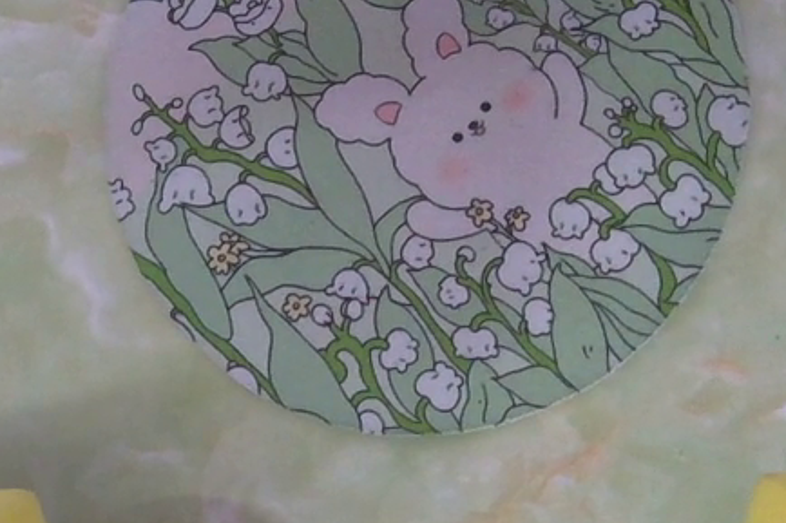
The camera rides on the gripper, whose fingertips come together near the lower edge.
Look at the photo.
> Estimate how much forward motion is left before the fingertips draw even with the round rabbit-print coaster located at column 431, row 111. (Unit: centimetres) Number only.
12.4
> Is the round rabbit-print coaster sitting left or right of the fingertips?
right
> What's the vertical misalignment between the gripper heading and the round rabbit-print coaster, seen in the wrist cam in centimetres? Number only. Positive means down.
-2.2
